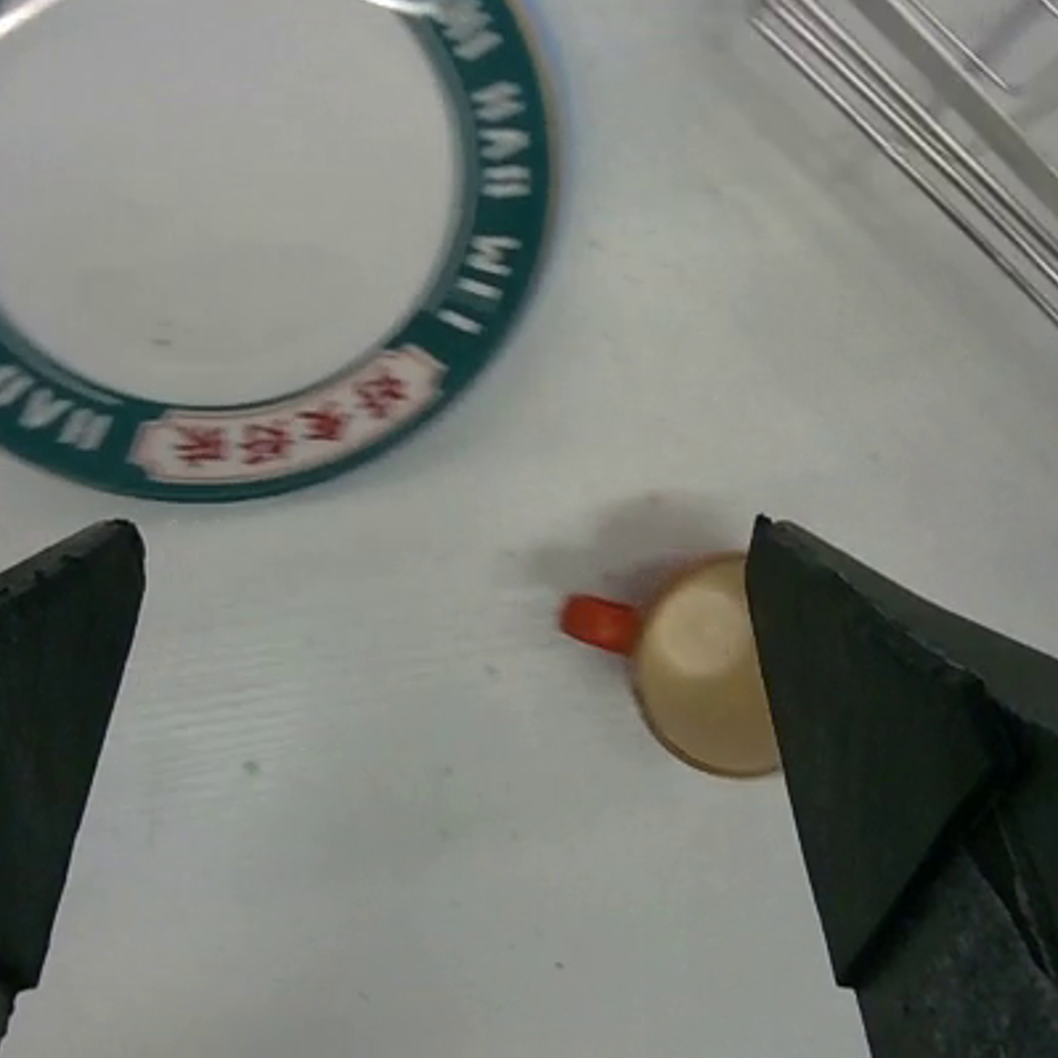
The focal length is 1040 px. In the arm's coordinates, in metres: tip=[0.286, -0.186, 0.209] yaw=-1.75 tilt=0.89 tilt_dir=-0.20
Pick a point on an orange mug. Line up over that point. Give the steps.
Orange mug: at (701, 664)
Going straight down, the gripper lands at: (439, 532)
Gap right in the picture ≈ 0.075 m
Gap up in the picture ≈ -0.035 m
Picture right, in the arm's axes = (cos(yaw), sin(yaw)) = (cos(-1.75), sin(-1.75)) = (-0.178, -0.984)
Picture up, in the arm's axes = (-sin(yaw), cos(yaw)) = (0.984, -0.178)
Move = gap right × picture right + gap up × picture up = 0.075 × (-0.178, -0.984) + (-0.035) × (0.984, -0.178) = (-0.048, -0.068) m
Goal = tip + move = (0.286, -0.186) + (-0.048, -0.068) = (0.238, -0.254) m
Length of the move = √((-0.048)² + (-0.068)²) = 0.083 m
Lined up before the move (within 0.02 m)? 0.083 ≥ 0.02, so no
